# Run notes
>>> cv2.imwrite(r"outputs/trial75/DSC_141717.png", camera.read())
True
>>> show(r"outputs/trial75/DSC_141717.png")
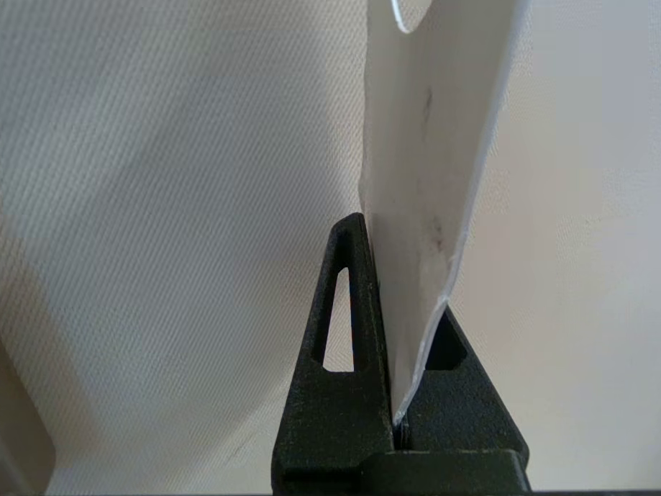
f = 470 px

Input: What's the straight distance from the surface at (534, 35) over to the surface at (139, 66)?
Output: 14.5 centimetres
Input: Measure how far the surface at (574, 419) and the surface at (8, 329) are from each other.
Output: 40.5 centimetres
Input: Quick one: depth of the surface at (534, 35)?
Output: 17.9 centimetres
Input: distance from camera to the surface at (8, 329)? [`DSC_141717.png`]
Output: 13.8 centimetres
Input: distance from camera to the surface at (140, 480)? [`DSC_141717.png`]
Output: 19.0 centimetres
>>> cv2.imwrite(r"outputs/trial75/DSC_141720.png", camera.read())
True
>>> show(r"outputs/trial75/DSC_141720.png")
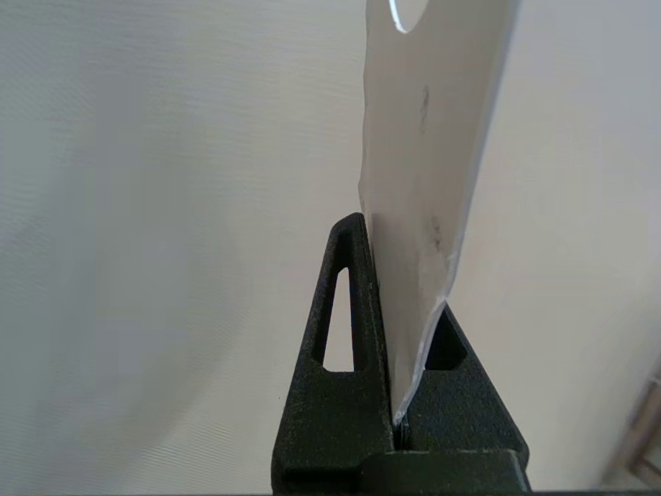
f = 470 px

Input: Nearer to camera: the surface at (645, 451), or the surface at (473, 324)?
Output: the surface at (473, 324)
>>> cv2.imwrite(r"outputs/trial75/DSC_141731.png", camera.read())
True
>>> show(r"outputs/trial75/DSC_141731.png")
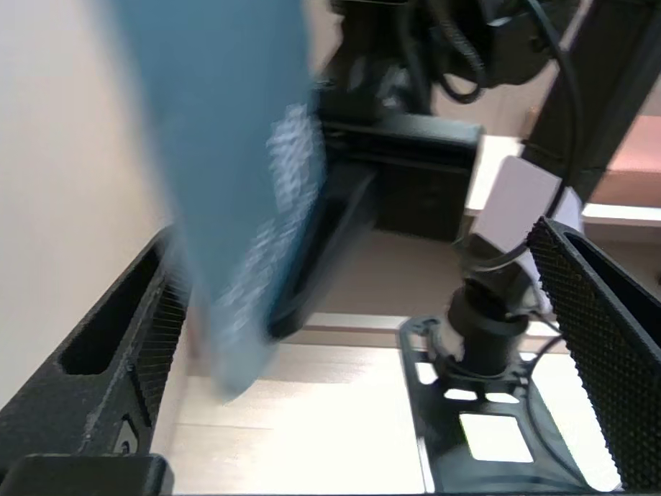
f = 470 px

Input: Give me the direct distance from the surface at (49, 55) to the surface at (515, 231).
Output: 48.5 centimetres
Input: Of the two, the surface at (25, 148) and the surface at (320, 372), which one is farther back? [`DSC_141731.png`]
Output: the surface at (320, 372)
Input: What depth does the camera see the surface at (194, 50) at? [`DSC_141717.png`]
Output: 13.1 centimetres
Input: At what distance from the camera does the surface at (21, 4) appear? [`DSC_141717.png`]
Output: 10.8 centimetres
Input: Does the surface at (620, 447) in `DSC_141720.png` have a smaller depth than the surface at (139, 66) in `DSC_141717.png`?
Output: no
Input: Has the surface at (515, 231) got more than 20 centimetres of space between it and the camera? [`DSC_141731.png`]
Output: yes
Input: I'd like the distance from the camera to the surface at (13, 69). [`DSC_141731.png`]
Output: 40.3 centimetres
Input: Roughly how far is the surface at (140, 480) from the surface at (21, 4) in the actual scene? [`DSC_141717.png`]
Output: 17.3 centimetres
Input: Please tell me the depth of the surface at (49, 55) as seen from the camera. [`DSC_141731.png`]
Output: 46.5 centimetres
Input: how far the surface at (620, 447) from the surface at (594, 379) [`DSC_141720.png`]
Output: 45.3 centimetres
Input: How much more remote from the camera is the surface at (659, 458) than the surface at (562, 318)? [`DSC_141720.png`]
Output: 51.5 centimetres
